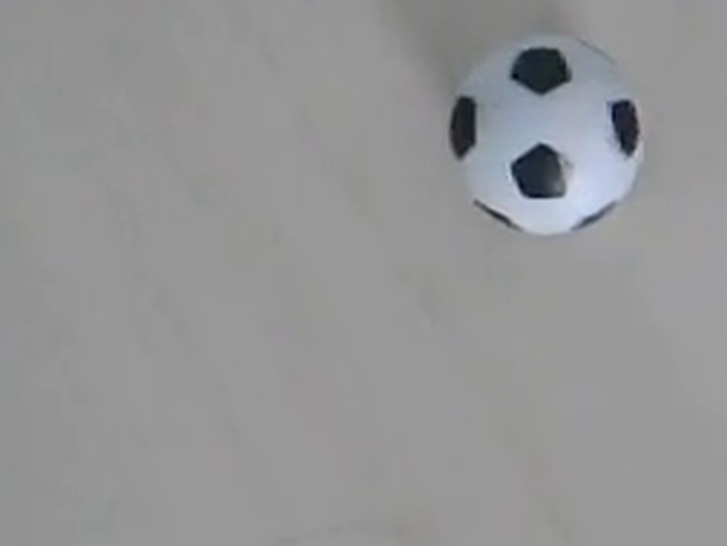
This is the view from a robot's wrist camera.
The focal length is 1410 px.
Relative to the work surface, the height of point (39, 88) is zero inches.
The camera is eleven inches above the work surface.
